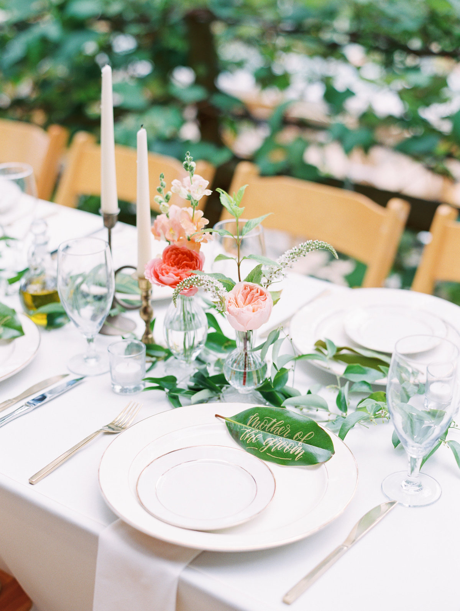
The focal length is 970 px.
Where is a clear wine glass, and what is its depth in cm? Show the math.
Position in the image: (87, 295)
Opposite edges: (83, 237), (90, 374)
Size in pixels = sqrt((90 - 83)**2 + (374 - 237)**2) = 137 px
Real size ~ 18.7 cm
Depth = focal length * real size / size in pixels = 970 * 18.7 / 137 = 132.4 cm
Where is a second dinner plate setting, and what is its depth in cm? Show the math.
Position in the image: (236, 493)
Opposite edges: (101, 465), (346, 504)
Size in pixels = sqrt((346 - 101)**2 + (504 - 465)**2) = 248 px
Real size ~ 28.1 cm
Depth = focal length * real size / size in pixels = 970 * 28.1 / 248 = 109.9 cm
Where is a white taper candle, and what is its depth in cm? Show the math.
Position in the image: (143, 204)
Opposite edges: (142, 127), (143, 276)
Size in pixels = sqrt((143 - 142)**2 + (276 - 127)**2) = 149 px
Real size ~ 20.1 cm
Depth = focal length * real size / size in pixels = 970 * 20.1 / 149 = 130.9 cm
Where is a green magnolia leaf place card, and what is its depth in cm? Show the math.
Position in the image: (280, 436)
Opposite edges: (216, 416), (333, 450)
Size in pixels = sqrt((333 - 216)**2 + (450 - 416)**2) = 122 px
Real size ~ 14.7 cm
Depth = focal length * real size / size in pixels = 970 * 14.7 / 122 = 116.9 cm
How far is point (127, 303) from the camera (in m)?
1.486
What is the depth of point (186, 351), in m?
1.318
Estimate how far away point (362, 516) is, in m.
1.092
